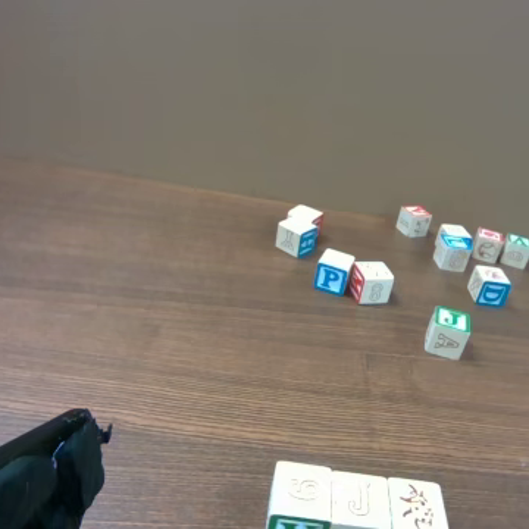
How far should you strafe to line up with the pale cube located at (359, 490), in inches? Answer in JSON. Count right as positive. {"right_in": 0.5}
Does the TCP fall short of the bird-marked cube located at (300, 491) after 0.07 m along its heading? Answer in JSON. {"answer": true}
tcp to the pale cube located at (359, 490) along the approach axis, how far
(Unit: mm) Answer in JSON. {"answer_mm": 99}
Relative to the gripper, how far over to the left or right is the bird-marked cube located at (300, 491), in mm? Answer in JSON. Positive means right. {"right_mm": -16}
